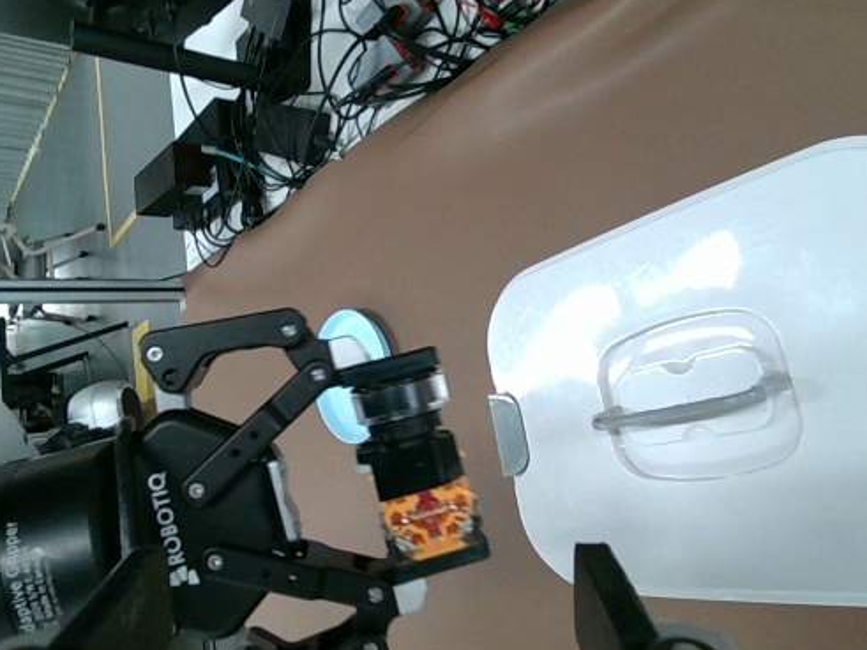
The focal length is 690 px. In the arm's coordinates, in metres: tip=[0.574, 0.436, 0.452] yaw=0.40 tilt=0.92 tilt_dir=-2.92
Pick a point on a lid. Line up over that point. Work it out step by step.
Lid: at (783, 410)
Where the gripper would land: (853, 423)
Gap right in the picture ≈ -0.035 m
Gap up in the picture ≈ 0.004 m
Picture right, in the arm's axes = (cos(yaw), sin(yaw)) = (cos(0.40), sin(0.40)) = (0.921, 0.389)
Picture up, in the arm's axes = (-sin(yaw), cos(yaw)) = (-0.389, 0.921)
Move = gap right × picture right + gap up × picture up = -0.035 × (0.921, 0.389) + 0.004 × (-0.389, 0.921) = (-0.034, -0.010) m
Goal = tip + move = (0.574, 0.436) + (-0.034, -0.010) = (0.540, 0.426) m
Distance to move = √((-0.034)² + (-0.010)²) = 0.035 m
Lined up to begin with (within 0.02 m)? 0.035 ≥ 0.02, so no
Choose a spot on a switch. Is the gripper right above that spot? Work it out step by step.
Switch: at (431, 520)
Where the gripper would land: (853, 423)
Gap right in the picture ≈ -0.052 m
Gap up in the picture ≈ -0.014 m
Picture right, in the arm's axes = (cos(yaw), sin(yaw)) = (cos(0.40), sin(0.40)) = (0.921, 0.389)
Picture up, in the arm's axes = (-sin(yaw), cos(yaw)) = (-0.389, 0.921)
Move = gap right × picture right + gap up × picture up = -0.052 × (0.921, 0.389) + (-0.014) × (-0.389, 0.921) = (-0.042, -0.033) m
Goal = tip + move = (0.574, 0.436) + (-0.042, -0.033) = (0.532, 0.403) m
Distance to move = √((-0.042)² + (-0.033)²) = 0.053 m
Lined up (within 0.02 m)? 0.053 ≥ 0.02, so no
